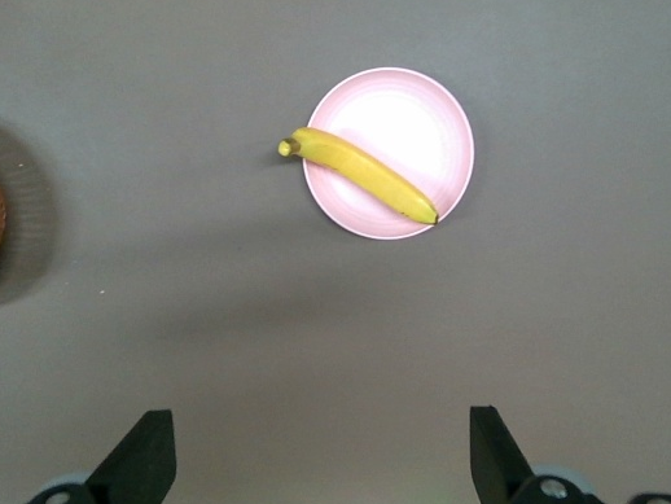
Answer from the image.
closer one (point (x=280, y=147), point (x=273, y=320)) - point (x=280, y=147)
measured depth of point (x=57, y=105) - 60.8 cm
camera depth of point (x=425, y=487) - 69.5 cm
